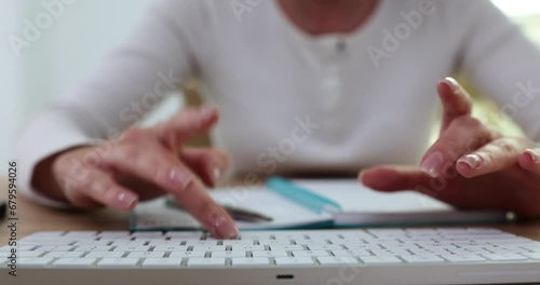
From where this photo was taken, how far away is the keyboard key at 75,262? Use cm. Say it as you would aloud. thirty-seven centimetres
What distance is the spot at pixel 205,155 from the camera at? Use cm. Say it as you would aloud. fifty-three centimetres
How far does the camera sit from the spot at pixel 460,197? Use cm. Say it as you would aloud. fifty centimetres
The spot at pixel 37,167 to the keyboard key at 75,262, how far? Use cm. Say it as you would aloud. nineteen centimetres
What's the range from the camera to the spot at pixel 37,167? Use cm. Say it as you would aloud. fifty-four centimetres
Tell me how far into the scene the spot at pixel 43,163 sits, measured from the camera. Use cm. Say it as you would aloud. fifty-four centimetres
